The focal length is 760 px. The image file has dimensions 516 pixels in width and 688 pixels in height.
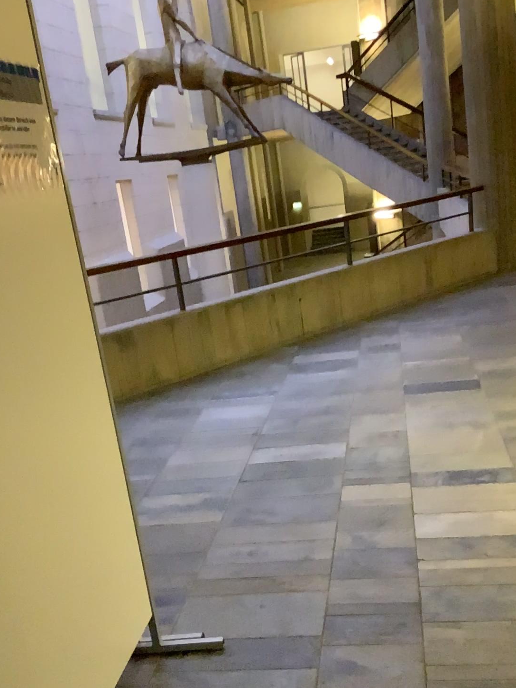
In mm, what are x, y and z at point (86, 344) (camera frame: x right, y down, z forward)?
(-472, 3, 2093)

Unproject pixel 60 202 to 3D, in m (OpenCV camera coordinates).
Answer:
(-0.51, -0.37, 1.99)

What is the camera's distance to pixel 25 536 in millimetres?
1633

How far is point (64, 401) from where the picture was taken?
1917mm

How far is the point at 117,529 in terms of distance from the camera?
2.16 metres

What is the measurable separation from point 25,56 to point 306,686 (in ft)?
5.90

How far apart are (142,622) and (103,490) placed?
0.47 meters

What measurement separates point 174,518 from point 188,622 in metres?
0.85

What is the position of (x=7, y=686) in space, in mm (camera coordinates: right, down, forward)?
(-500, 684, 1503)

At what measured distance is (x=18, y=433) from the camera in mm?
1653

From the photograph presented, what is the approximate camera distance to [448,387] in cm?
444

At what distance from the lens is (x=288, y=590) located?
8.51 feet

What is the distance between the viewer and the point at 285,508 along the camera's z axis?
3.23 meters

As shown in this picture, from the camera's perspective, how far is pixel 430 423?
3.92 metres

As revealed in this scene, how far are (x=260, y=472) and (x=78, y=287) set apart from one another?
71.5 inches

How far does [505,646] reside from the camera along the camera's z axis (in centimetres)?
212

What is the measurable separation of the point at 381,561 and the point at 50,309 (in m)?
1.51
